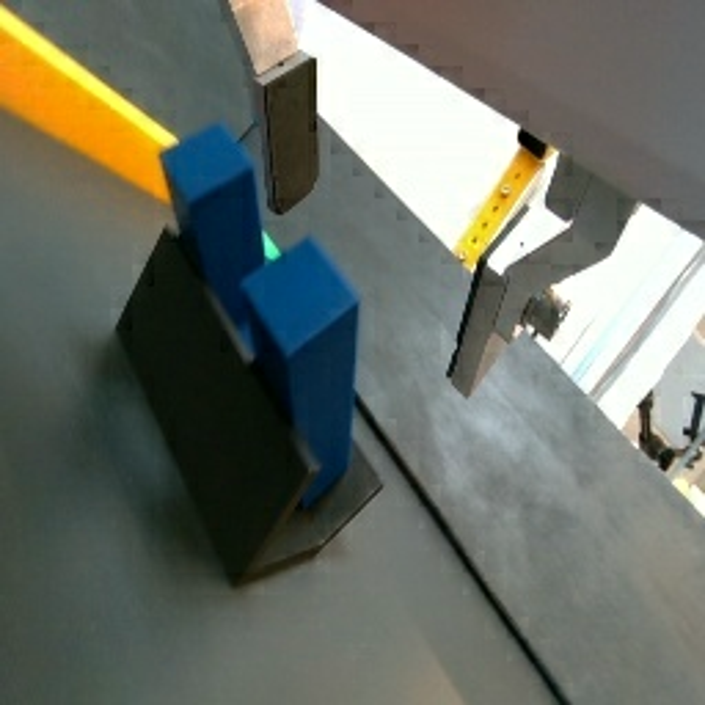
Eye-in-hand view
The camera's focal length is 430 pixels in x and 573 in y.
Q1. depth from camera for the point at x=282, y=513
Measure in inches.
A1. 6.1 in

Q2. Compute the depth of the point at x=513, y=191 in camera coordinates. Measure in inches.
A2. 21.1 in

Q3. The point at x=598, y=582 or the point at x=604, y=455, farther from camera?
A3. the point at x=604, y=455

